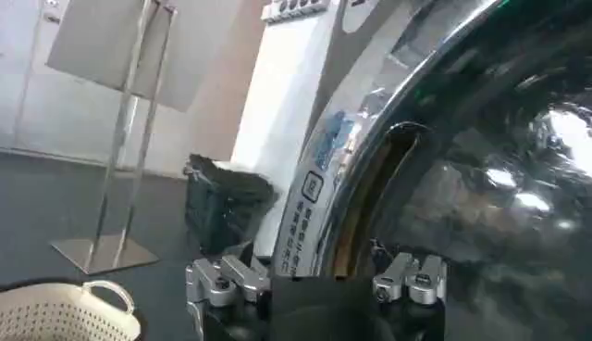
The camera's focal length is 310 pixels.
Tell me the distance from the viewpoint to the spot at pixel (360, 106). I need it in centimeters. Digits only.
23.2
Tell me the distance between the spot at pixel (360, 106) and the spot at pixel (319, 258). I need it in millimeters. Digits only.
120
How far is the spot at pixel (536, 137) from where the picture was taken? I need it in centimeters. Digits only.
19.8
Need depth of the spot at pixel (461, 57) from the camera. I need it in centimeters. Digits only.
18.9
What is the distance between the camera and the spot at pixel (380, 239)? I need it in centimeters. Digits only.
24.3
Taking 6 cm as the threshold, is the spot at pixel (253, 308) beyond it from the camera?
yes
